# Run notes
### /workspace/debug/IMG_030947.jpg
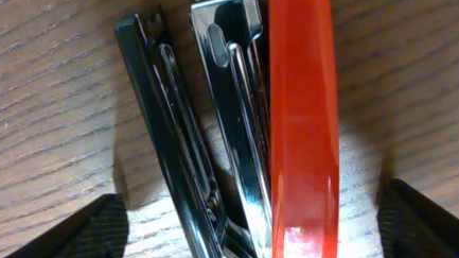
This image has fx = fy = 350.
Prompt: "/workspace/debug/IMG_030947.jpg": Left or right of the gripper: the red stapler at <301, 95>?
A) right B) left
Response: A

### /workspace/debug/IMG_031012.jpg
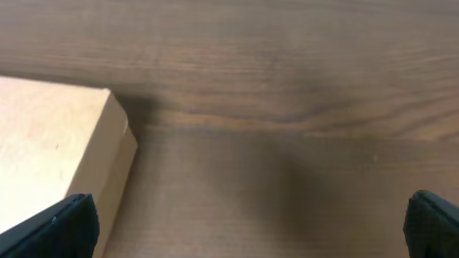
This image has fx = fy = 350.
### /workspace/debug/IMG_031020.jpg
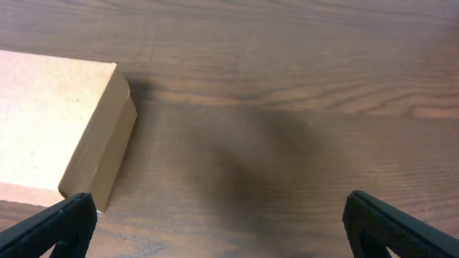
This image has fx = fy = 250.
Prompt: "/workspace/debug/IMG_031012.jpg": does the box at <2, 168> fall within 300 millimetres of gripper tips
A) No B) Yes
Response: B

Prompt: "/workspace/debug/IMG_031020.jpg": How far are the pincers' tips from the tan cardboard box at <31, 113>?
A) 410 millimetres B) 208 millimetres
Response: B

